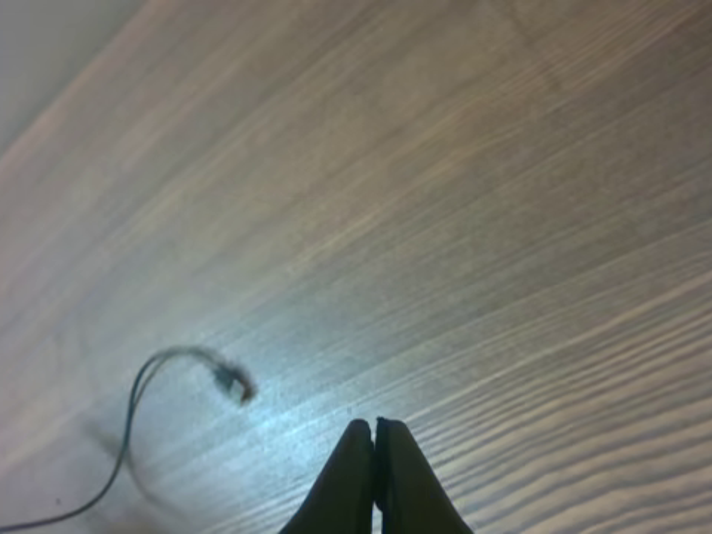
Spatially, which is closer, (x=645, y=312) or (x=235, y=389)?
(x=645, y=312)

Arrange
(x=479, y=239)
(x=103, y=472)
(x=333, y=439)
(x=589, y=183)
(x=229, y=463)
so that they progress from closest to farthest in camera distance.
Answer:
(x=589, y=183), (x=479, y=239), (x=333, y=439), (x=229, y=463), (x=103, y=472)

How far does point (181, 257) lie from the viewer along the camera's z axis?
1.328ft

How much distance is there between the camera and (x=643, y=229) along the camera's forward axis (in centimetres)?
23.6

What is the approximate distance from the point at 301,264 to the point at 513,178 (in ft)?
0.502

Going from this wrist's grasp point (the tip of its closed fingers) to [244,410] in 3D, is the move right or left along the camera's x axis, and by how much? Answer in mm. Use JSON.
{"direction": "left", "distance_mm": 82}

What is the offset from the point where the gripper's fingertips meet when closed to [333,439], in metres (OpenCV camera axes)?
(-0.018, 0.073, 0.204)

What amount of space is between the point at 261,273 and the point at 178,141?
0.560 ft

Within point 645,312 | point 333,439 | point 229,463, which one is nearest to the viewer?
point 645,312

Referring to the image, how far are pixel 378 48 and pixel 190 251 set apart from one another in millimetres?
217

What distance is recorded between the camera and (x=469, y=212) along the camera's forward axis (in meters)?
0.285

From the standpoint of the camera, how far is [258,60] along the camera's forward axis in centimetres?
40.9

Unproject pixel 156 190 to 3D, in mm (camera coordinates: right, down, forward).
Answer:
(-179, -69, 441)

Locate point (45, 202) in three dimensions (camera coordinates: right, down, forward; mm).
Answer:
(-338, -70, 536)

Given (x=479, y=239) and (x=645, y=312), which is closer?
(x=645, y=312)

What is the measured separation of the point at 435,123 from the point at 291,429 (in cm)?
22.0

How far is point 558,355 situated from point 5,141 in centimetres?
68.0

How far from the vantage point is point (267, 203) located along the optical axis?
0.368 meters

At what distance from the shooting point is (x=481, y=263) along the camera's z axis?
0.274 meters

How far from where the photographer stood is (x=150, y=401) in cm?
38.6

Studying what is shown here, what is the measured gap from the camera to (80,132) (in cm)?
53.0

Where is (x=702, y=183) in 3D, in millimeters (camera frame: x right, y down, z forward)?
(170, -41, 227)

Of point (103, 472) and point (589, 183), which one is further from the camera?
point (103, 472)

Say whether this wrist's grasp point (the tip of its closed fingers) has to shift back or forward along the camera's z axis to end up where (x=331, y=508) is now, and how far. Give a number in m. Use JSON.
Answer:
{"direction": "back", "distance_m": 0.034}

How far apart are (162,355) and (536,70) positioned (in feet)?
1.119

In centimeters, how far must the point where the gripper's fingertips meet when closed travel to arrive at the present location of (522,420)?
17.8

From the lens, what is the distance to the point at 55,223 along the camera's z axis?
0.515m
